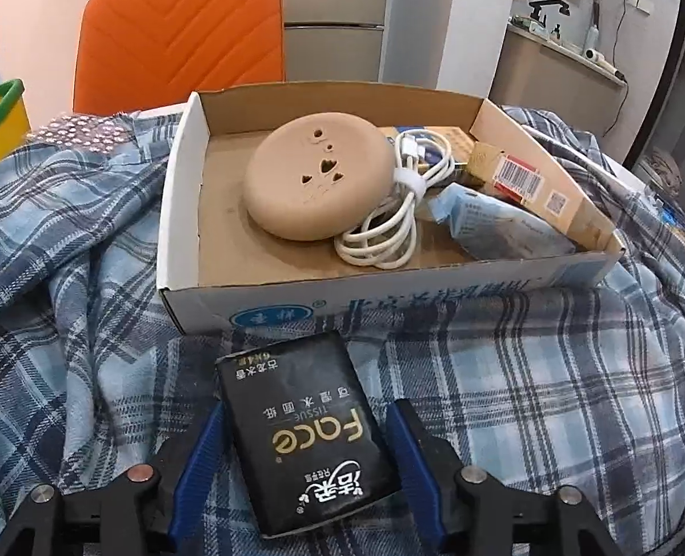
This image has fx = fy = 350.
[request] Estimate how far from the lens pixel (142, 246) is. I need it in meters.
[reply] That's 0.172 m.
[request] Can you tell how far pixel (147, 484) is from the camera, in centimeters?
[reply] It's 6.0 cm away.
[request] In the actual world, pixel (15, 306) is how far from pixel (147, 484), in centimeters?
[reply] Around 11.6 cm.
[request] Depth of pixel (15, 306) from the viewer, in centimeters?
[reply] The camera is 10.5 cm from pixel (15, 306).
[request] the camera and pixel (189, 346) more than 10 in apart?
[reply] no
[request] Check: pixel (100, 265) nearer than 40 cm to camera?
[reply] yes
